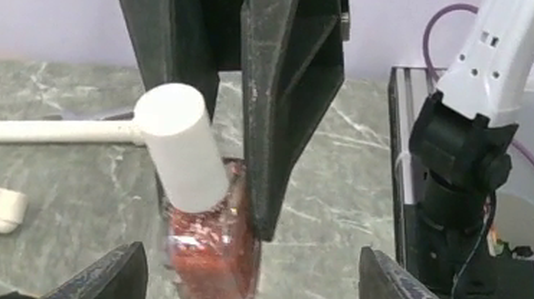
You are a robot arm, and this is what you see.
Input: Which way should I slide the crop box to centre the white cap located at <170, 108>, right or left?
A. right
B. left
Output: B.
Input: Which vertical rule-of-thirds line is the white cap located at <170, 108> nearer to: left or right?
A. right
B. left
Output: B.
